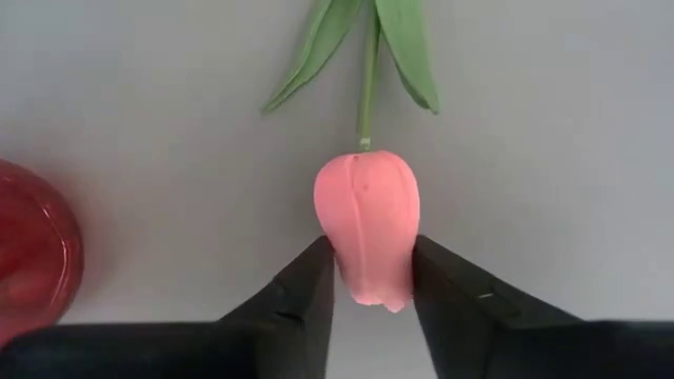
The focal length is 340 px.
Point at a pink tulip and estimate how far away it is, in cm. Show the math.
Location: (365, 191)
Edges: (361, 152), (377, 303)
Apparent span = √((377 - 361)² + (303 - 152)²) = 152 px
Actual span ≈ 4.2 cm
Distance from the camera = focal length × actual span / apparent span = 340 × 4.2 / 152 = 9.4 cm
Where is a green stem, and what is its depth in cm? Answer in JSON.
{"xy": [373, 35], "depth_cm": 11.0}
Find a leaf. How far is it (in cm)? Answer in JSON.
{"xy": [329, 17], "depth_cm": 10.9}
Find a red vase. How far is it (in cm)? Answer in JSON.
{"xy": [40, 240], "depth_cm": 10.1}
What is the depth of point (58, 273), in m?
0.105
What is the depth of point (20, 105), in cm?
11.4
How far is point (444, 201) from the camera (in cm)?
11.5
